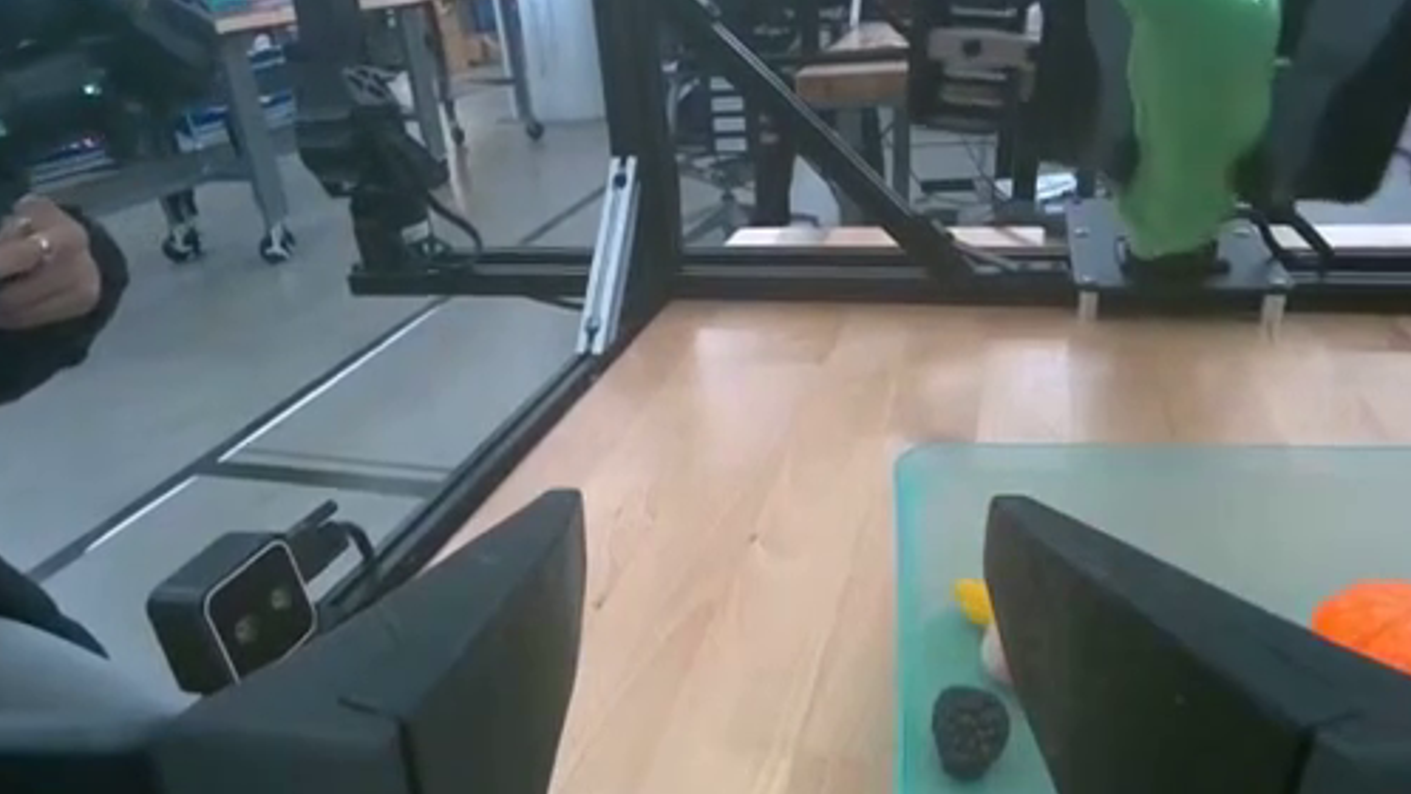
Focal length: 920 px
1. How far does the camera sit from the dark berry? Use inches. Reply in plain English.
About 11 in from the camera.
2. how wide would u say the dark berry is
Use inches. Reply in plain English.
Somewhere near 1 in.
